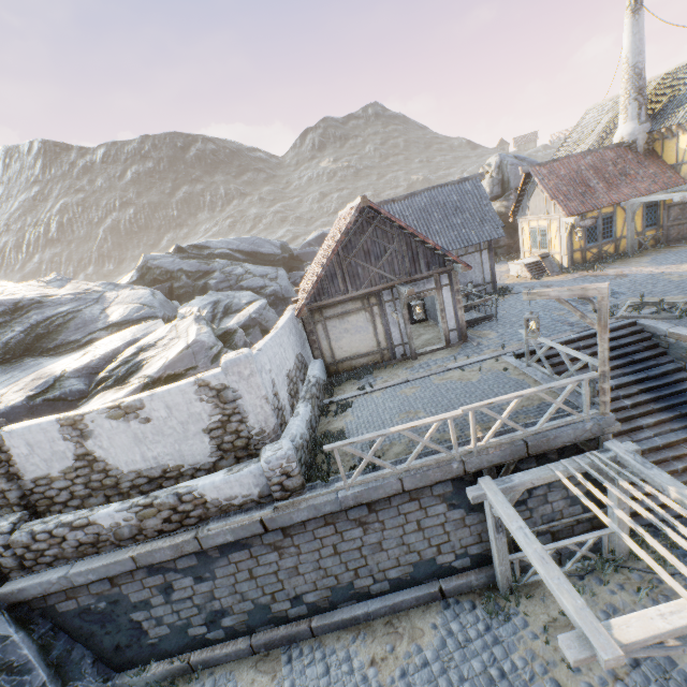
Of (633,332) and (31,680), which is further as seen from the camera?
(633,332)

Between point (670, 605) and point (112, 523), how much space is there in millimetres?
9824

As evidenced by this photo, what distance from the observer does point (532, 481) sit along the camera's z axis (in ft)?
22.7

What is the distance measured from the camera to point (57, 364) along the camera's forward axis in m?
13.8

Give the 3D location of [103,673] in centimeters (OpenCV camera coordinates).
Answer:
(-549, 755, 786)

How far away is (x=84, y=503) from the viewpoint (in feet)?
27.4

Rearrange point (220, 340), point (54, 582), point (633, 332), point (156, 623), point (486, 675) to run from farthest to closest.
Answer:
point (220, 340) → point (633, 332) → point (156, 623) → point (54, 582) → point (486, 675)

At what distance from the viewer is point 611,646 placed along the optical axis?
4.20 m

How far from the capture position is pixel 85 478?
816 centimetres

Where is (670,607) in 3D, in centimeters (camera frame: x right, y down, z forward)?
(426, 343, 448)

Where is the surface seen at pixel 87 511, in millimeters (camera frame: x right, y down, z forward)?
(-5686, 3731, 7629)

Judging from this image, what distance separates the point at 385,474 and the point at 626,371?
338 inches

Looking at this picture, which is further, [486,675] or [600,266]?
[600,266]

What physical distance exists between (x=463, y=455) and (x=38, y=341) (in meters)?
19.4

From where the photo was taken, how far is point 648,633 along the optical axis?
429 cm

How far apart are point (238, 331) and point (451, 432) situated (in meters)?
10.7

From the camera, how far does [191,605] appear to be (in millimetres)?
7887

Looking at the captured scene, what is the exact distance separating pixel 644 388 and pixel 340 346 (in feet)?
31.2

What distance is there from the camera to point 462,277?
18062mm

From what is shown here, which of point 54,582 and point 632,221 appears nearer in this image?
point 54,582

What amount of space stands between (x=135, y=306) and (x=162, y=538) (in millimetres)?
15467

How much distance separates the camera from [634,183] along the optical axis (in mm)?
18078

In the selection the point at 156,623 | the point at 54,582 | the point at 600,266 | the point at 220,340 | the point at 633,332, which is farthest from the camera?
the point at 600,266
